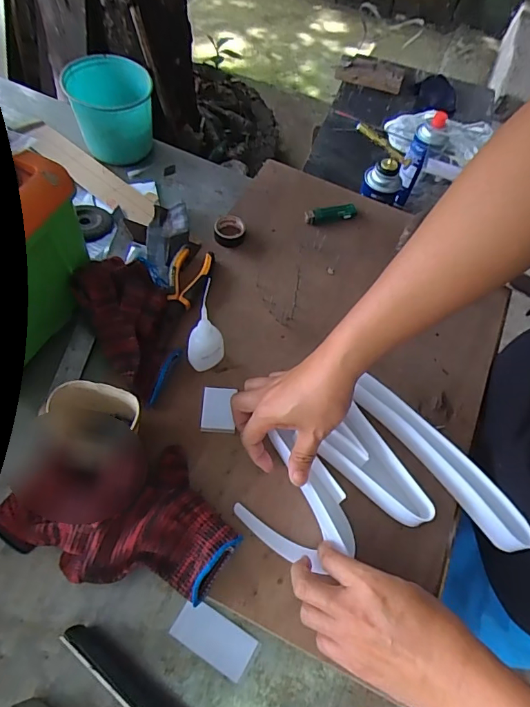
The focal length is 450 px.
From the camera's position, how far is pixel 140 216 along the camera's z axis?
2.163ft

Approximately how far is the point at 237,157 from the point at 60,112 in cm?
99.0

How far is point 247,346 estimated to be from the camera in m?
0.56

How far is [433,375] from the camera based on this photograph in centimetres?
56.8

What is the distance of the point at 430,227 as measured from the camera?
13.69 inches

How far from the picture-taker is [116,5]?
1.23 metres

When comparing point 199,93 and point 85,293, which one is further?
point 199,93

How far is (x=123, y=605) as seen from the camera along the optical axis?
17.02 inches

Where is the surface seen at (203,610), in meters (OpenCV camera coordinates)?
(-0.060, 0.249, 0.432)

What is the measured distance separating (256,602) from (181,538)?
0.306 ft

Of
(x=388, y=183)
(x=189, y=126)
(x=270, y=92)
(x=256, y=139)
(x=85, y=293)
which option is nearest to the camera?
(x=85, y=293)

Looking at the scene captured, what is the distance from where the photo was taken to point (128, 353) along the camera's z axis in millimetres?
513

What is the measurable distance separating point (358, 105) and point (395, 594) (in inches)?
46.57

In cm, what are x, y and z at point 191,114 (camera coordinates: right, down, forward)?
(-26.8, -86.9, 162.3)

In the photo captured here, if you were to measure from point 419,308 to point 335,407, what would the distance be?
0.11 meters

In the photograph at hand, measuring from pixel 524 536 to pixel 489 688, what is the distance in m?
0.18

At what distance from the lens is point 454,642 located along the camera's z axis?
0.33m

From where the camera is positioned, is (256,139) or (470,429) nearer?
(470,429)

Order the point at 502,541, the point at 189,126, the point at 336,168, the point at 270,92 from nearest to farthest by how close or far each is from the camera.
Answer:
the point at 502,541
the point at 336,168
the point at 189,126
the point at 270,92

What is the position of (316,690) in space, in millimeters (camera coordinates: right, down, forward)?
(47, 310, 410)

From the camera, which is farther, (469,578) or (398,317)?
(469,578)

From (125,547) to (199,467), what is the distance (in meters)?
0.11

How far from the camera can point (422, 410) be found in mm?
541
